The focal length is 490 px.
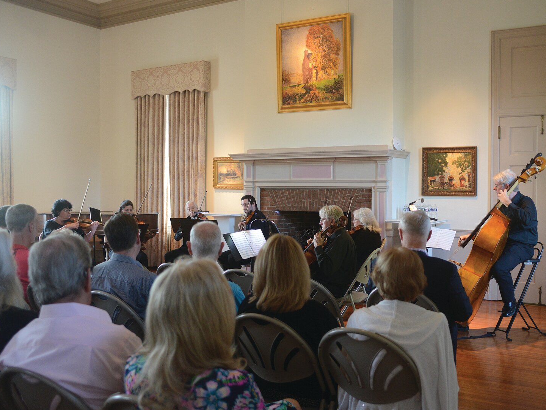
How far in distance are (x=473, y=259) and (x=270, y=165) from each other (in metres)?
3.36

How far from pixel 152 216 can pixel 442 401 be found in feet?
20.4

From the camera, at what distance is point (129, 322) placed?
2428 millimetres

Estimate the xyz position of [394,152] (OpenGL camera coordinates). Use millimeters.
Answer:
(1527, 662, -6150)

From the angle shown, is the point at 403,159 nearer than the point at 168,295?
No

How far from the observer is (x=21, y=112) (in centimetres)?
784

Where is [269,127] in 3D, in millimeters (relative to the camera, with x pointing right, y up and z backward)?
(-58, 1113, -6982)

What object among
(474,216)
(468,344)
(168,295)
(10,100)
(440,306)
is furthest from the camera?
(10,100)

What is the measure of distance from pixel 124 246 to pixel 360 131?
4.38 meters

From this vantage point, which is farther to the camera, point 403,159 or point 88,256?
point 403,159

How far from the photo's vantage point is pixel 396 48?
627 cm

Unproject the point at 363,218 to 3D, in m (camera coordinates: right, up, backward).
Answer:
(0.93, -0.14, -5.01)

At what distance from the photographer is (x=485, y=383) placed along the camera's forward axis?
3.45m

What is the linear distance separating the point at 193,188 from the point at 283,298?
619cm

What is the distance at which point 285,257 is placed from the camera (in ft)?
6.73

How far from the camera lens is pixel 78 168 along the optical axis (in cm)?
872

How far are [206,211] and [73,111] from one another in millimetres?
3192

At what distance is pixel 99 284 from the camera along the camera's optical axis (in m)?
2.63

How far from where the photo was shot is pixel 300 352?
6.45 feet

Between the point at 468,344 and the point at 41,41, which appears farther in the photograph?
the point at 41,41

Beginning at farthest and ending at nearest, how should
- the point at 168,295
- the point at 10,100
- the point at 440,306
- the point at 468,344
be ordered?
1. the point at 10,100
2. the point at 468,344
3. the point at 440,306
4. the point at 168,295

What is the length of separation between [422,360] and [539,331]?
3.47m

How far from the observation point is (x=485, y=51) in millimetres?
6099
